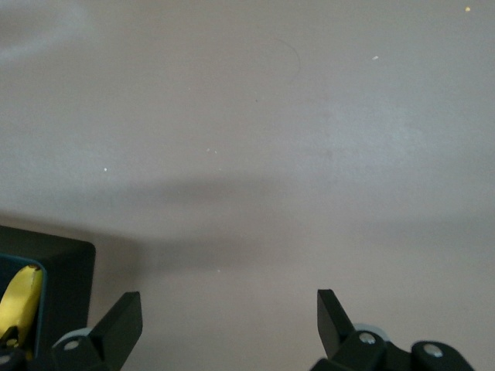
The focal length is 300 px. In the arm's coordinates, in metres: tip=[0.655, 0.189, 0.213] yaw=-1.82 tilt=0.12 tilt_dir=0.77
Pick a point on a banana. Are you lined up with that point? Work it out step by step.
Banana: at (19, 303)
Spot straight below the gripper: (256, 224)
Offset right in the picture: about -0.275 m
Offset up in the picture: about -0.083 m
Picture right, in the arm's axes = (cos(yaw), sin(yaw)) = (cos(-1.82), sin(-1.82)) = (-0.247, -0.969)
Picture up, in the arm's axes = (-sin(yaw), cos(yaw)) = (0.969, -0.247)
Move = offset right * picture right + offset up * picture up = -0.275 * (-0.247, -0.969) + (-0.083) * (0.969, -0.247) = (-0.013, 0.287) m
New position = tip + move = (0.655, 0.189) + (-0.013, 0.287) = (0.642, 0.476) m
Length of the move = sqrt((-0.013)^2 + 0.287^2) = 0.287 m
Lined up (within 0.02 m)? 0.287 >= 0.02, so no
